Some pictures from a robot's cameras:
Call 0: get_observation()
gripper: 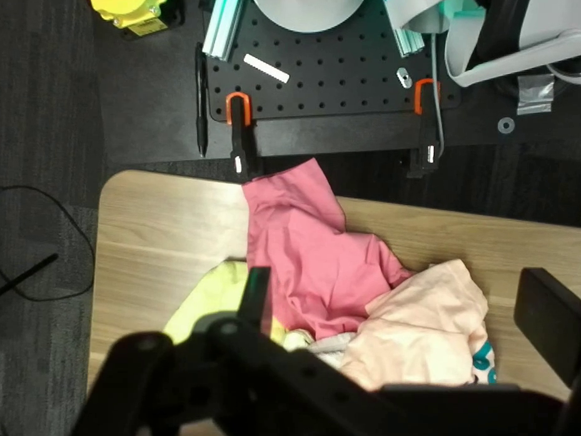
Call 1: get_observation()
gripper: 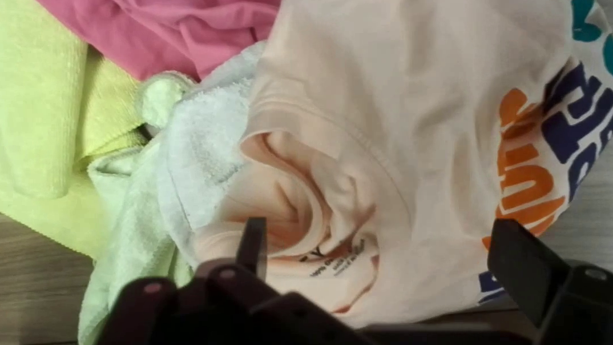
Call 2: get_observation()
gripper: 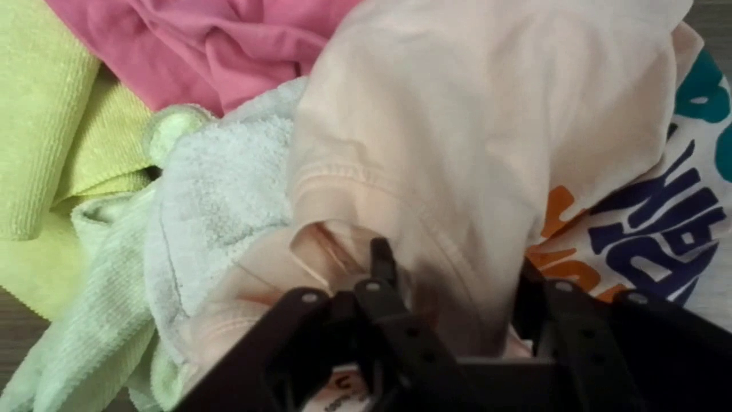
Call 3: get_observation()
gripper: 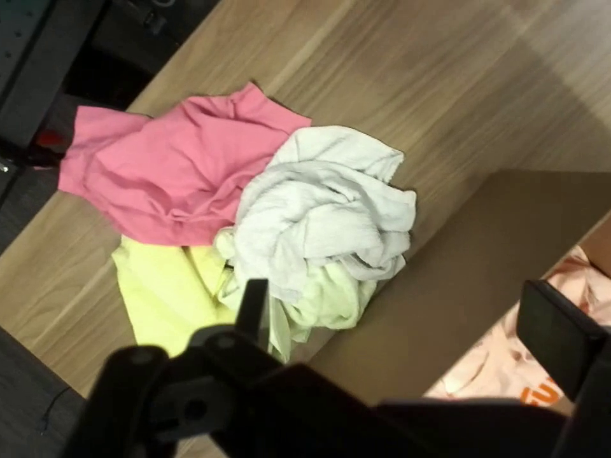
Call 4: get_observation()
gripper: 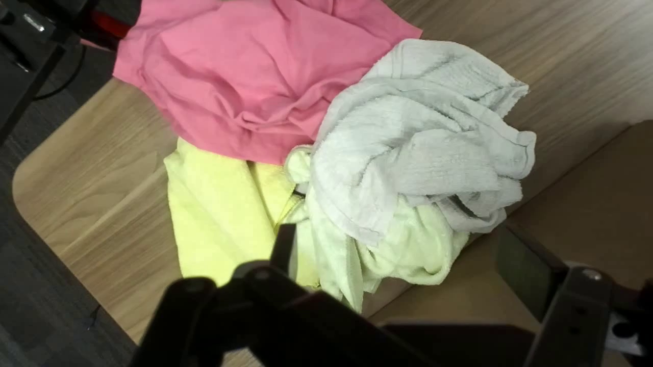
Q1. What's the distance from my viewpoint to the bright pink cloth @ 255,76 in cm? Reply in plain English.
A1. I'd say 36.3 cm.

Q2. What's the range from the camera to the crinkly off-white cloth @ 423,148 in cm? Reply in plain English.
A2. The camera is 32.8 cm from the crinkly off-white cloth @ 423,148.

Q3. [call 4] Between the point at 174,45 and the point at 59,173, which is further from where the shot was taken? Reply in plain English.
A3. The point at 59,173 is farther.

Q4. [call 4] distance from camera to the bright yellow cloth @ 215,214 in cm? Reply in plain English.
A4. Roughly 38.1 cm.

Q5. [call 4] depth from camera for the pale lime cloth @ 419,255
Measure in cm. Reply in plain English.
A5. Its depth is about 36.9 cm.

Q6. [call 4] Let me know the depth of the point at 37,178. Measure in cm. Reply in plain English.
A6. Around 43.3 cm.

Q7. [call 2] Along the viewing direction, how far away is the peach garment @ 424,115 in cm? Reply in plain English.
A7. 15.0 cm or so.

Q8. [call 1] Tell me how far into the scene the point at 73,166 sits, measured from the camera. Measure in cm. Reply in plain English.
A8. That's 29.2 cm.

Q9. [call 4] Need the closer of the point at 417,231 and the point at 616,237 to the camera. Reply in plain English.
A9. The point at 616,237, I think.

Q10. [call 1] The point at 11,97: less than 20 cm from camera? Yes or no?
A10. no

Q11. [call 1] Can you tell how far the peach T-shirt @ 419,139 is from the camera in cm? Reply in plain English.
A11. Around 20.2 cm.

